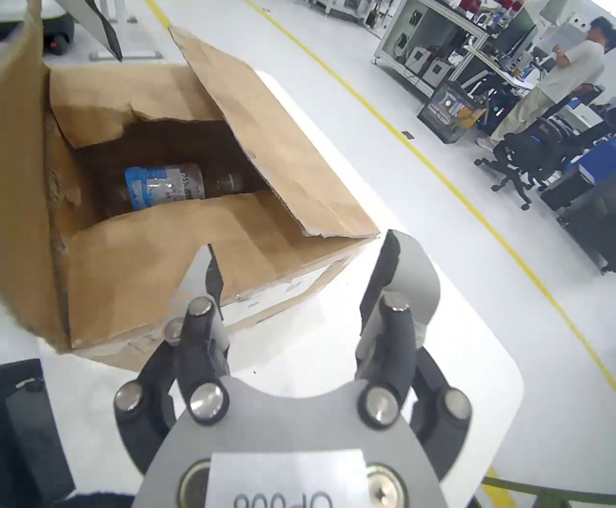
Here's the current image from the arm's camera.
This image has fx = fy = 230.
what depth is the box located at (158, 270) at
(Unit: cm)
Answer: The depth is 15 centimetres.
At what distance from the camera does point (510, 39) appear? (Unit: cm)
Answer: Estimated at 185 centimetres.
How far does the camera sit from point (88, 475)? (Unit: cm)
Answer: About 19 centimetres from the camera.
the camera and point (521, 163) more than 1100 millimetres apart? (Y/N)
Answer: Y
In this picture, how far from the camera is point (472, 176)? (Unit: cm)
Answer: It's roughly 210 centimetres from the lens.
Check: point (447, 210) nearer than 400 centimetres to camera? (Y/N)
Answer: Y
